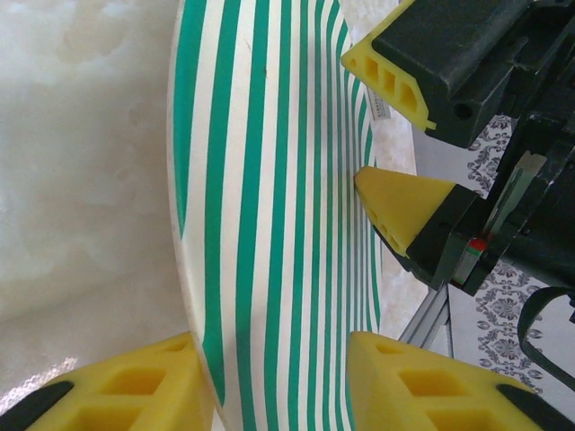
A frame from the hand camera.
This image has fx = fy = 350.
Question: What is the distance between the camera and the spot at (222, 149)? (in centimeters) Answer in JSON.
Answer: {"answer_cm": 10.1}

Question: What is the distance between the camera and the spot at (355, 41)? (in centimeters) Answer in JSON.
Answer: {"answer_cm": 27.0}

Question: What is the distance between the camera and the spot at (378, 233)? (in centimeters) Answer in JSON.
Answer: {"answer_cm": 23.1}

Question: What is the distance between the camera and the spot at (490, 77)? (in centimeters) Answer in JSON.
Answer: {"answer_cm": 10.9}

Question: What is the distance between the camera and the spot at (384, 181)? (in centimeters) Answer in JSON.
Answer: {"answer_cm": 22.8}

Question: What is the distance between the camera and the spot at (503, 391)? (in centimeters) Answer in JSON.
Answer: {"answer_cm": 6.2}

